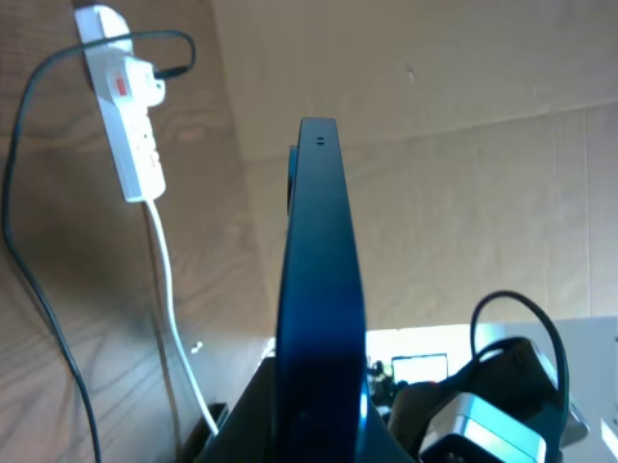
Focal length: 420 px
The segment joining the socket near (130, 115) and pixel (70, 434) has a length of 12.6 inches.
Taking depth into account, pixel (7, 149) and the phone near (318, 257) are 14.0 inches apart.
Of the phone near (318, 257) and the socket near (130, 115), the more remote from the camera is the socket.
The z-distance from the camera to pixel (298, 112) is 33.1 inches.
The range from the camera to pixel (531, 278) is 32.6 inches.
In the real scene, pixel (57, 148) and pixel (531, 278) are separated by 32.5 inches, point to point.
